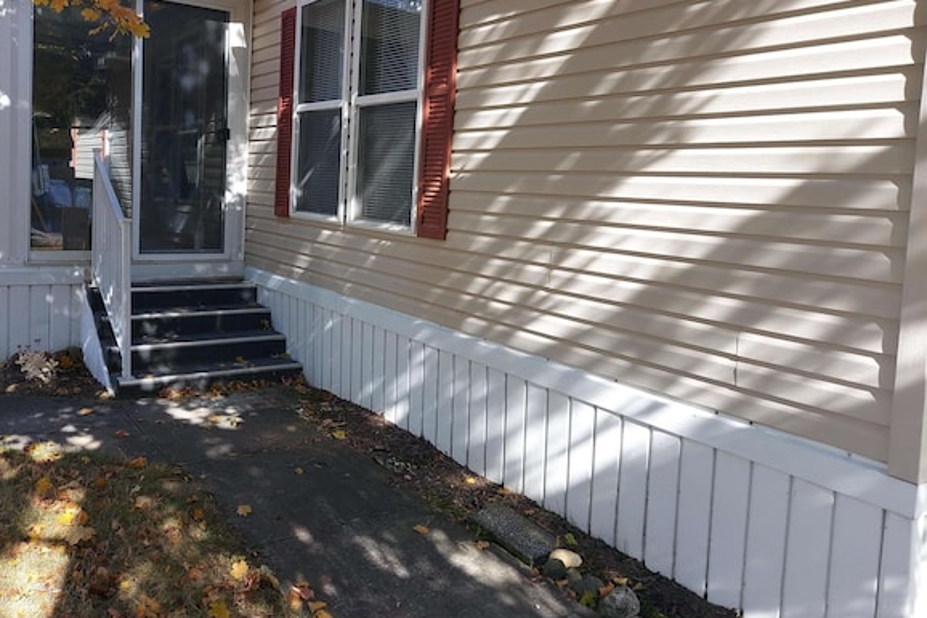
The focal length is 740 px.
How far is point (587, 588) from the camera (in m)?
2.976
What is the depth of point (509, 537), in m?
3.342
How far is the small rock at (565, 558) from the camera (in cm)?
311.7
